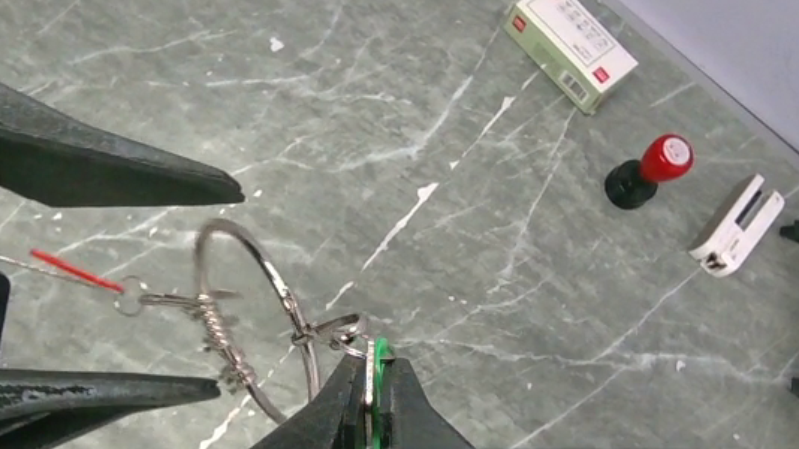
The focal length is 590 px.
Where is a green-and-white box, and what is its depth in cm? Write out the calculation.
Position in the image: (549, 23)
Edges: (543, 68), (595, 19)
Size in pixels = √((595 - 543)² + (68 - 19)²) = 71 px
Physical size ≈ 6.1 cm
Depth = focal length × physical size / size in pixels = 590 × 6.1 / 71 = 50.7 cm
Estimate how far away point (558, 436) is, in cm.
46.5
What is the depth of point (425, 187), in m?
0.491
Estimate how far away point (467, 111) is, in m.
0.517
